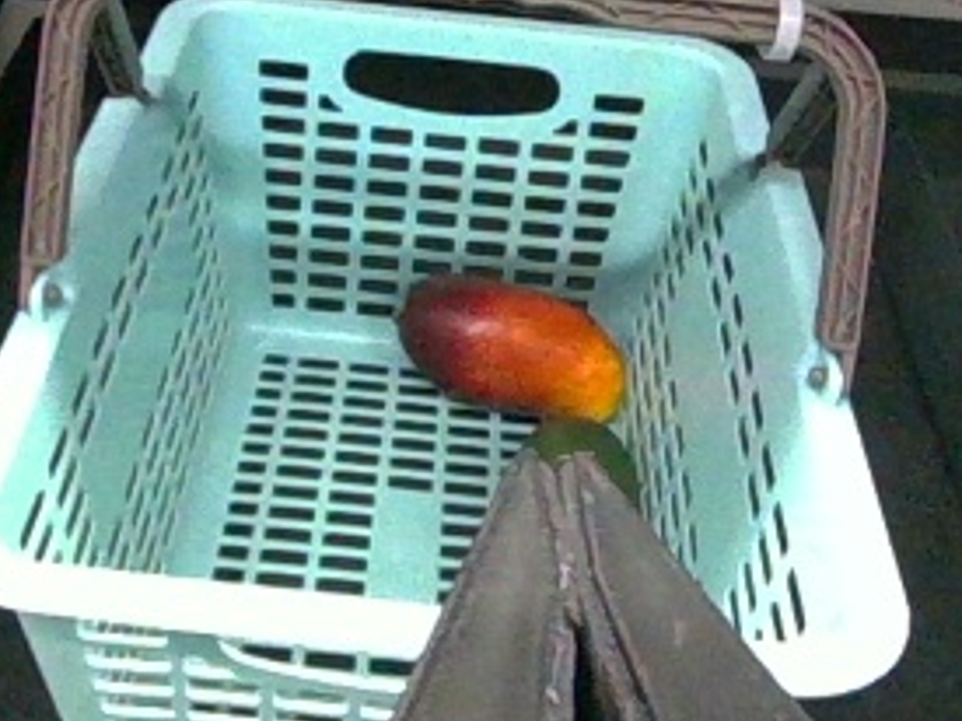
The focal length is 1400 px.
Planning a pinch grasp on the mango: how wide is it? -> 6.4 centimeters
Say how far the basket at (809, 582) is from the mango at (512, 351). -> 27.6 centimeters
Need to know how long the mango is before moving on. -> 11.8 centimeters
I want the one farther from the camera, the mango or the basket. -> the mango
